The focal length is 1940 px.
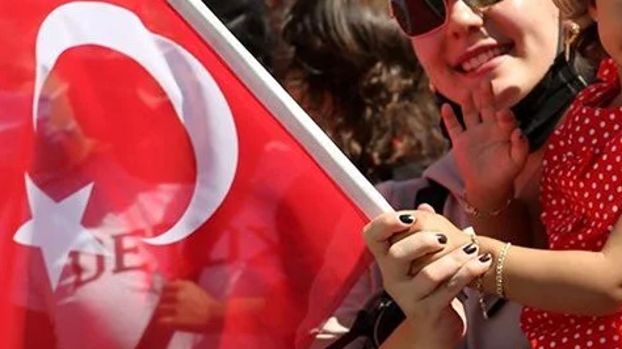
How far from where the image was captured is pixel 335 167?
2.46 m

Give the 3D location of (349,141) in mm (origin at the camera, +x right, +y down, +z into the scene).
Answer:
(69, -60, 3452)

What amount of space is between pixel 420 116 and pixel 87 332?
1038mm

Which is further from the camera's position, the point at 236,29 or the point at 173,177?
the point at 236,29

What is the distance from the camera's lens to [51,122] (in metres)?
2.69

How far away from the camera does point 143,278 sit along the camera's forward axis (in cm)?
262

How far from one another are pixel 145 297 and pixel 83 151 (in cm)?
22

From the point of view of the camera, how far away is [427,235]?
2245 millimetres

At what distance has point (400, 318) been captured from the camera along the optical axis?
250cm

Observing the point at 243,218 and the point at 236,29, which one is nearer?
the point at 243,218

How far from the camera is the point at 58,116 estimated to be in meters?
2.69

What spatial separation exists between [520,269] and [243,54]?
1.60 feet

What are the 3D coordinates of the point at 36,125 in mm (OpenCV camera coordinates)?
(-382, -68, 2704)

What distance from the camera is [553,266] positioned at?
7.40 feet

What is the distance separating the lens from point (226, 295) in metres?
2.58

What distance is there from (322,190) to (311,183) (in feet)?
0.06

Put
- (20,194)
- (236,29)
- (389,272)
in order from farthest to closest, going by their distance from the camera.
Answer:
1. (236,29)
2. (20,194)
3. (389,272)

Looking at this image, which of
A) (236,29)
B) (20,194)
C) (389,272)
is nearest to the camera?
(389,272)

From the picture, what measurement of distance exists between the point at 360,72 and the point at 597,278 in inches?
51.5

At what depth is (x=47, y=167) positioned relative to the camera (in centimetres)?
270

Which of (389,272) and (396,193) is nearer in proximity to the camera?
(389,272)

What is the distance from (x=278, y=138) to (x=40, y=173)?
0.38 meters

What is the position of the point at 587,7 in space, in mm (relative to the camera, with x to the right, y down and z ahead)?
(356, -215, 2489)
